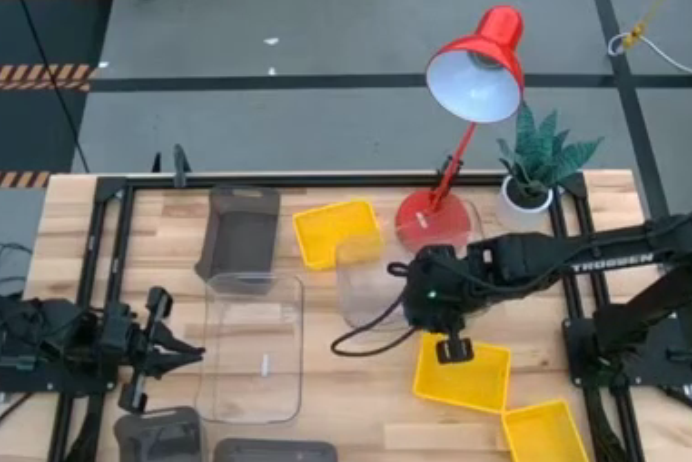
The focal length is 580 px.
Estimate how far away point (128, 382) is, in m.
0.79
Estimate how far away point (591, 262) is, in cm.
68.3
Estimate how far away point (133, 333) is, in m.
0.83
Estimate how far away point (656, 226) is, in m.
0.67
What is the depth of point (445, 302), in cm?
82.4
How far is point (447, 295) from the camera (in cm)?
75.6
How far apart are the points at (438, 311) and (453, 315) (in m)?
0.03
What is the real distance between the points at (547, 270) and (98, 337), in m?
0.62
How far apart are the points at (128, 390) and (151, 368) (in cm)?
4.3
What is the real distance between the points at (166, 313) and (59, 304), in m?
0.16
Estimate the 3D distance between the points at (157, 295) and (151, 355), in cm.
8.9
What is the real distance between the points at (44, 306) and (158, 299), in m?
0.15
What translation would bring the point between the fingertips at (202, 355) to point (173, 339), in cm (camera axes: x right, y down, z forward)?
-4.2, -2.4, 0.0
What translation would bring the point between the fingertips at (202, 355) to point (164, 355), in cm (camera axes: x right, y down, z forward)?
-5.2, -0.2, -1.1
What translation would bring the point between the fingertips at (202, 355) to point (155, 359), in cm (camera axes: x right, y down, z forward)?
-6.2, 0.2, -2.0
